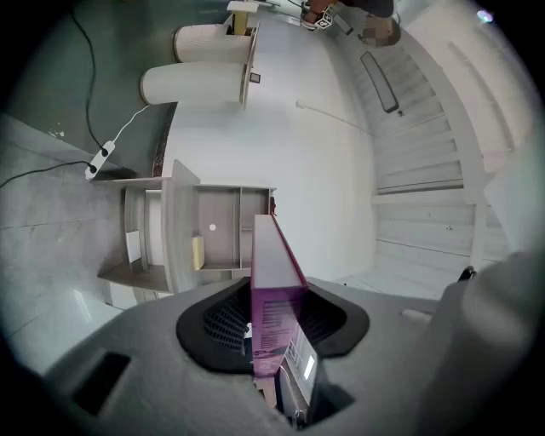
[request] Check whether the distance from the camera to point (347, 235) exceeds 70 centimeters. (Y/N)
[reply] N
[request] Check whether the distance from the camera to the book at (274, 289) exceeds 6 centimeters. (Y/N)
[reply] Y
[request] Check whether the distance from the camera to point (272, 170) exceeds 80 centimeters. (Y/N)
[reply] N
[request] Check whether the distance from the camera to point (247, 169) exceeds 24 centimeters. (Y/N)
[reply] Y
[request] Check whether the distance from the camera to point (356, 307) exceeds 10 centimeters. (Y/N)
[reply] N
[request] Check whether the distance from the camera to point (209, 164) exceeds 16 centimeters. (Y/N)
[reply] Y
